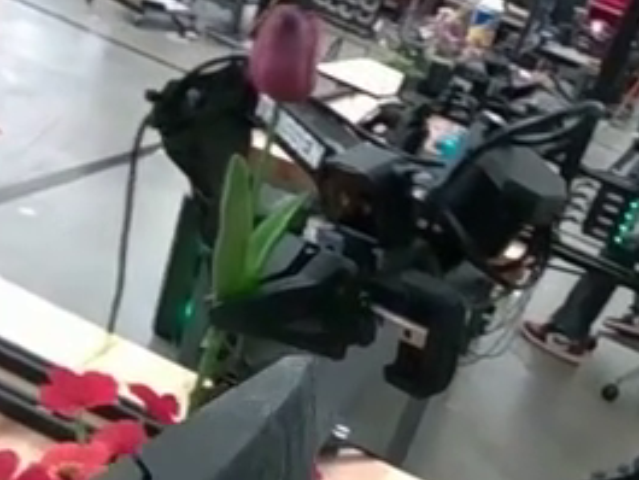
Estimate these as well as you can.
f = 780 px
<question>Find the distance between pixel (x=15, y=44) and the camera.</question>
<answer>4.56 meters</answer>
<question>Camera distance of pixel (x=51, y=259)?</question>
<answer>2.69 meters</answer>
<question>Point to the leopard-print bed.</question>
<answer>There isn't a leopard-print bed in this view.</answer>
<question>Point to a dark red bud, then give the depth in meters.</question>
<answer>(x=283, y=54), 0.39 meters</answer>
